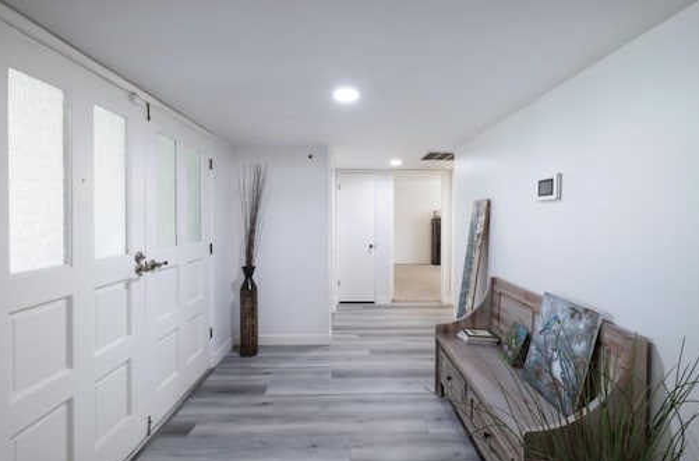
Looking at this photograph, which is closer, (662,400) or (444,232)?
(662,400)

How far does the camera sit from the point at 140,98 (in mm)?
2260

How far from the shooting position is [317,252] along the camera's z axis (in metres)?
4.18

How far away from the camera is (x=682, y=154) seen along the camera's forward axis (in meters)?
1.36

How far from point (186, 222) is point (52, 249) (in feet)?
4.48

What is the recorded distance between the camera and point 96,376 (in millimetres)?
1931

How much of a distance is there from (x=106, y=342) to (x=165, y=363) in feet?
2.41

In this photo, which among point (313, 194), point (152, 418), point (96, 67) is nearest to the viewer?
point (96, 67)

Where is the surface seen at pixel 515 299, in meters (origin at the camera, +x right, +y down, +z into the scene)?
(1.16, 0.48, 2.65)

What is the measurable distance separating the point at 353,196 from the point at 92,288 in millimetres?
4598

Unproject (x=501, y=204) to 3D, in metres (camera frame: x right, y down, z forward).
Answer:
(1.23, -0.21, 3.03)

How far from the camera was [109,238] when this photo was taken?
6.66 ft

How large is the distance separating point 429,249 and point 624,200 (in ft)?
31.2

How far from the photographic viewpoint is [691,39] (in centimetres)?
131

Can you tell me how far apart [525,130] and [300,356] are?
114 inches

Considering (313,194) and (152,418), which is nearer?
(152,418)

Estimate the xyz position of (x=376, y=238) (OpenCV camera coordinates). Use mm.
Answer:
(439, 117, 6257)

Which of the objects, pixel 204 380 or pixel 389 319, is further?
pixel 389 319

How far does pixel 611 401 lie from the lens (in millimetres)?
1533

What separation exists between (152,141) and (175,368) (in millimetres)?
1635

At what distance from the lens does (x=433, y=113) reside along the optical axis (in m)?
2.77

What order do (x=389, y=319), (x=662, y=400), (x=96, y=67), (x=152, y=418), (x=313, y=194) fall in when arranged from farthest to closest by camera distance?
1. (x=389, y=319)
2. (x=313, y=194)
3. (x=152, y=418)
4. (x=96, y=67)
5. (x=662, y=400)

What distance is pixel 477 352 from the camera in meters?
2.61
